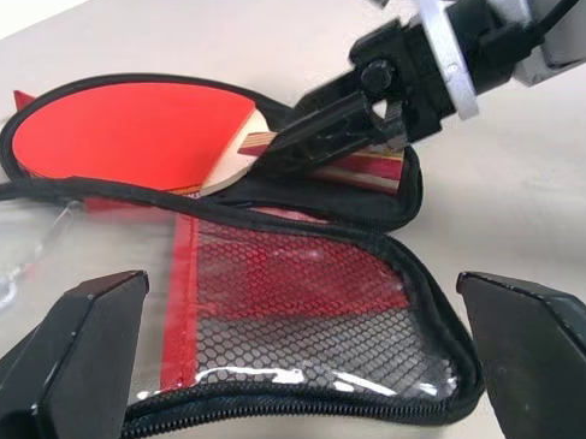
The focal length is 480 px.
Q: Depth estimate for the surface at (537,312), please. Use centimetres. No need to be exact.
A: About 8 centimetres.
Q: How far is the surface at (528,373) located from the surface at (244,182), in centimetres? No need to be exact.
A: That's roughly 20 centimetres.
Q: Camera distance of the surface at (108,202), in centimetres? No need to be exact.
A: The surface at (108,202) sits about 23 centimetres away.
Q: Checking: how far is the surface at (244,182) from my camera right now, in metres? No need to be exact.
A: That's 0.26 metres.
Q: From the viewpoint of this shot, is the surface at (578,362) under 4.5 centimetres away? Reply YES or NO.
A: NO.
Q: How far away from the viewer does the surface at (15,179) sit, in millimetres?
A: That's 240 millimetres.
